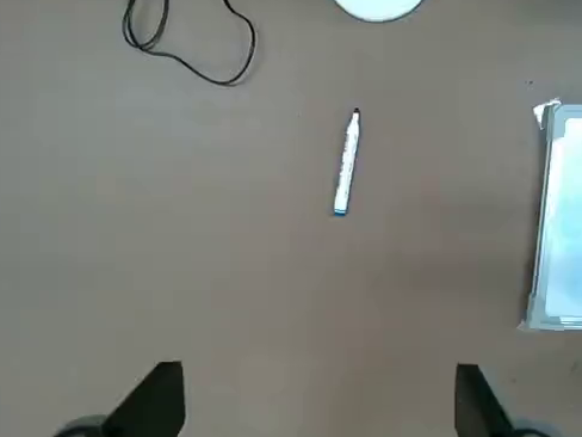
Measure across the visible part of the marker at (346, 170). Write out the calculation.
Actual size ≈ 13.6 cm
Edge pixels: (339, 215), (356, 109)
Apparent size = √((356 - 339)² + (215 - 109)²) = 107 px
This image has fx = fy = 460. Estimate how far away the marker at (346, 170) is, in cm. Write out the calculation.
Distance from the camera = focal length × actual size / apparent size = 460 × 13.6 / 107 = 58.5 cm
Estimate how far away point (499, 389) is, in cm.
64.3
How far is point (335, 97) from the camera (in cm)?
58.4
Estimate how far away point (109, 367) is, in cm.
63.3
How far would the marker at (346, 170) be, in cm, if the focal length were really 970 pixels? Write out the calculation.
Distance from the camera = focal length × actual size / apparent size = 970 × 13.6 / 107 = 123.3 cm
